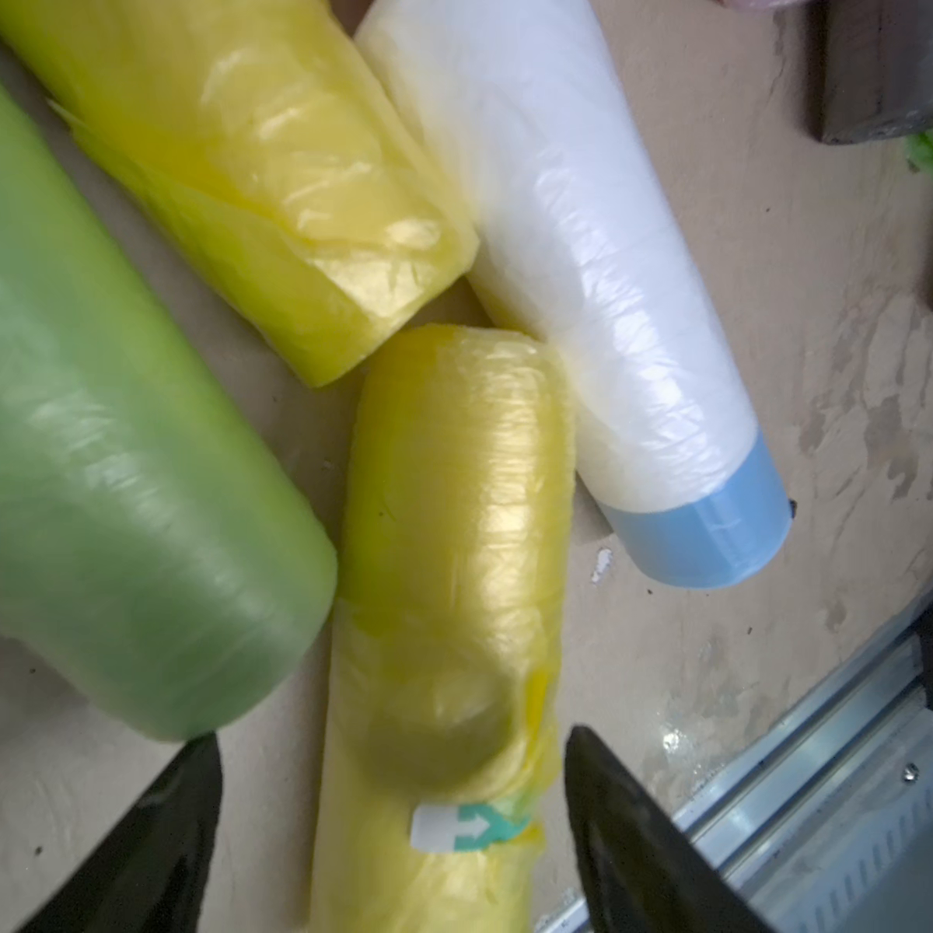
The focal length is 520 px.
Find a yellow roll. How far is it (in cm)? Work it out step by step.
Pixel: (226, 102)
Edges: (140, 200), (351, 42)
Apparent size = √((351 − 140)² + (200 − 42)²) = 264 px
Physical size ≈ 4.1 cm
Depth = focal length × physical size / apparent size = 520 × 4.1 / 264 = 8.1 cm
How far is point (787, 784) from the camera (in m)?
0.225
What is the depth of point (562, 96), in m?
0.098
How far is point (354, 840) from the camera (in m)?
0.105
